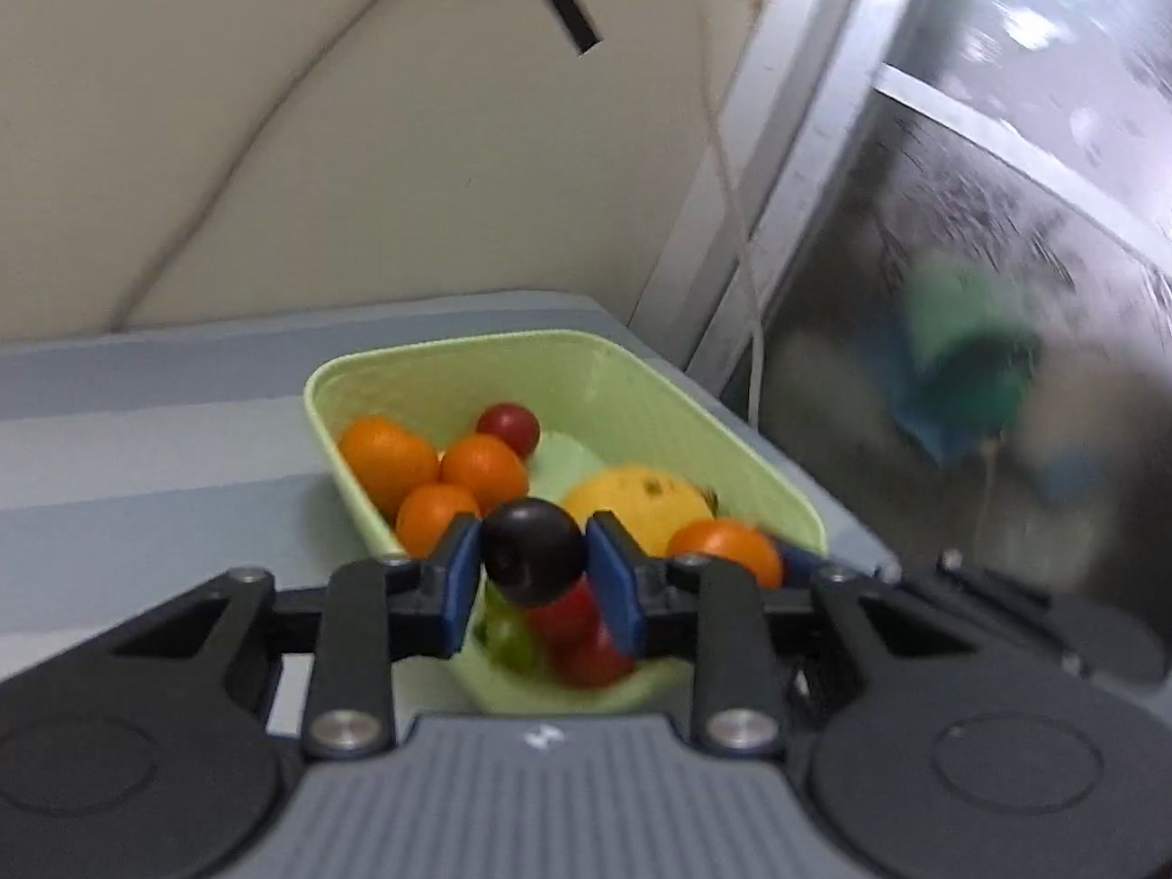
Is the strip of image to the left of the small orange @ (389, 458) wider than the strip to its right?
Answer:
No.
Moving the big yellow fruit @ (653, 502) only sideways to close the gap with the small orange @ (389, 458), does it go left or right?
Answer:
Left.
Suppose a radar at the camera lens pinged once. Would the echo off the dark fruit @ (534, 548) arrive after the echo off the big yellow fruit @ (653, 502)?
Answer:
No.
Would a stick that only spans the distance from the camera to the red fruit @ (514, 421) be long enough to touch the dark fruit @ (534, 548) from the camera?
Answer:
Yes.
